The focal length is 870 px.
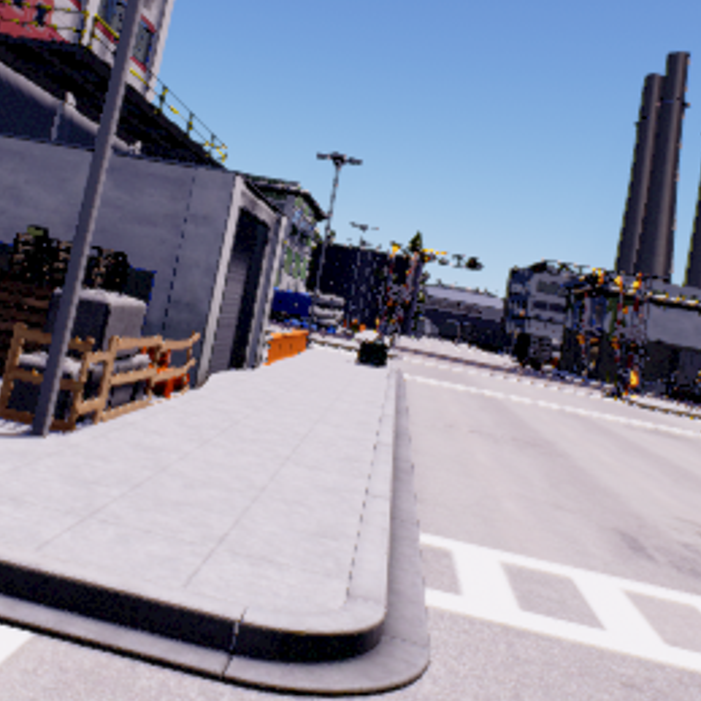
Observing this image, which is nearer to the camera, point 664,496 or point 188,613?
point 188,613

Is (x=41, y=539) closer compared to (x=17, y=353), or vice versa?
(x=41, y=539)

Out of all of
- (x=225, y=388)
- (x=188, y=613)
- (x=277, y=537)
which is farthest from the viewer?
(x=225, y=388)

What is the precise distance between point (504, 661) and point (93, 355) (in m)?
6.86

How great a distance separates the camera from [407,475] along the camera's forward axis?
1567 cm

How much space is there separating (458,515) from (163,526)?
233 inches

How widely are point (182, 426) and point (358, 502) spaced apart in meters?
4.08

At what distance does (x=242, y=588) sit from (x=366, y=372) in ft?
95.9

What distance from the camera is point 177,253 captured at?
64.0 feet

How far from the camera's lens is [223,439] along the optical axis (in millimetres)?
14137

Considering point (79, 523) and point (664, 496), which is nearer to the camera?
point (79, 523)

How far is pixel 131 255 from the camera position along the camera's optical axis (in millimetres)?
19562

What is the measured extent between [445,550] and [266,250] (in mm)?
16630

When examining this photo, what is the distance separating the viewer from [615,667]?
8628 mm

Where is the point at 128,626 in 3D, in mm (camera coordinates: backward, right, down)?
(-6818, -1660, 1927)

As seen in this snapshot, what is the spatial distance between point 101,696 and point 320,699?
59.8 inches

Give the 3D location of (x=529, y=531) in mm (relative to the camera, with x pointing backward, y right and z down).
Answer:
(-13546, 2472, 2401)

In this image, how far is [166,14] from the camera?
116 ft

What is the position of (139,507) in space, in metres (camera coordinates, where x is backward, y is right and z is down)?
(-9.24, -2.19, 1.50)

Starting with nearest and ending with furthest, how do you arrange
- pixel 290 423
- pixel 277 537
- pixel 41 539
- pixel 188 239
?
pixel 41 539 → pixel 277 537 → pixel 290 423 → pixel 188 239

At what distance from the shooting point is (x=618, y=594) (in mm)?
11157

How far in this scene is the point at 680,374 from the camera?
73122 millimetres

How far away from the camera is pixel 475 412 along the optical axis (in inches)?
1225
